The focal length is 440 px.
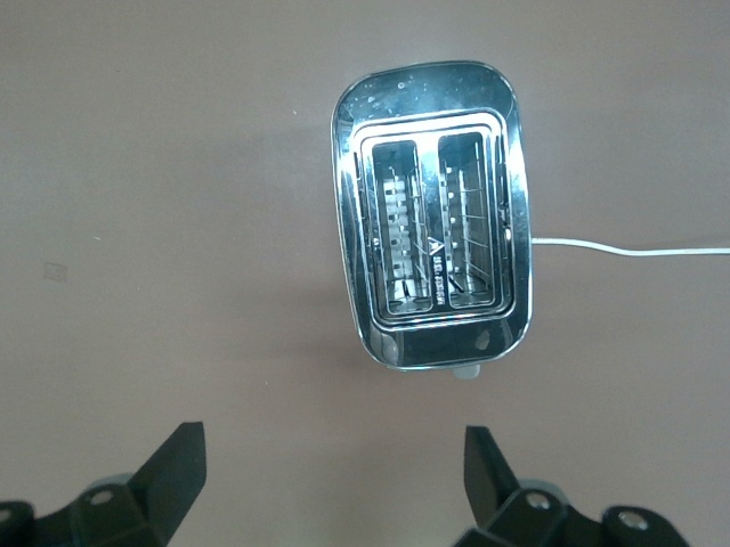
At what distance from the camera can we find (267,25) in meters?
0.51

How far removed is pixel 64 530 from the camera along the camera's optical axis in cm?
9.8

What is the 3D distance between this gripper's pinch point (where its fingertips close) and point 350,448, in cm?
46.1

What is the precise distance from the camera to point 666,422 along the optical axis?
57.5cm

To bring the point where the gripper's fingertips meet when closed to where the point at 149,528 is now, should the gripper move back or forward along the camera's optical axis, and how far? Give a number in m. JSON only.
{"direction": "back", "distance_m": 0.070}

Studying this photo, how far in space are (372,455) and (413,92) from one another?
1.507ft

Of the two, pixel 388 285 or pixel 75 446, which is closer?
pixel 388 285

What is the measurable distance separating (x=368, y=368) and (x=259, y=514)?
0.26 m

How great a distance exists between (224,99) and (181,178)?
0.11 meters

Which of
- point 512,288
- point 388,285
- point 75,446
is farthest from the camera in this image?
point 75,446

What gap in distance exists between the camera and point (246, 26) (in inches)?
20.11

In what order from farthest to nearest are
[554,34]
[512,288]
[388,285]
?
1. [554,34]
2. [388,285]
3. [512,288]

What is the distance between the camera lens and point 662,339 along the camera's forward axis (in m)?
0.56

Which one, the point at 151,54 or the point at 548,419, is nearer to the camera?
the point at 151,54

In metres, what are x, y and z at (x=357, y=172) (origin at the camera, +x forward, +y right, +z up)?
(0.355, -0.008, 0.083)

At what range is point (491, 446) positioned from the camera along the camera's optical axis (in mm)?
133

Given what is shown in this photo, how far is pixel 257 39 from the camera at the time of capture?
513 mm

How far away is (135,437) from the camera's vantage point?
0.59m

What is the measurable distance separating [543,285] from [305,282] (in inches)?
11.75

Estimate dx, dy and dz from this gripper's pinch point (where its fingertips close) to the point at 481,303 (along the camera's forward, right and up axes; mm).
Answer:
(211, 108, 36)

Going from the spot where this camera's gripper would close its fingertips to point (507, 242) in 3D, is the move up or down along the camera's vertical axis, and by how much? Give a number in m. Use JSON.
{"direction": "up", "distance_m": 0.087}

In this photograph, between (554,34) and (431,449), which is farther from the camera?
(431,449)

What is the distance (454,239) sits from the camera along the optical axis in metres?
0.44

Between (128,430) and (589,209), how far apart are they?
2.179 ft

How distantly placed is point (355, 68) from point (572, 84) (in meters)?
0.26

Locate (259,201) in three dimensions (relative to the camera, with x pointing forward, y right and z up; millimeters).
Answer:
(542, -133, 91)

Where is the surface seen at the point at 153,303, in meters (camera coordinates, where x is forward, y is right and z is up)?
(0.564, -0.275, -0.037)
